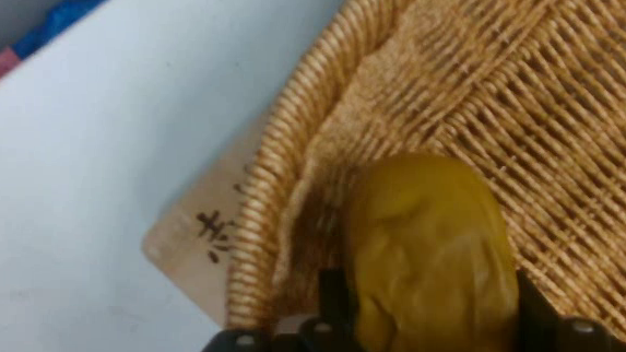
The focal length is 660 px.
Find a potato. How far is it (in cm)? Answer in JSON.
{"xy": [435, 271], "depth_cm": 15.8}
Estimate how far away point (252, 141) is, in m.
0.246
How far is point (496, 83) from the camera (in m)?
0.228
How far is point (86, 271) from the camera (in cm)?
24.7
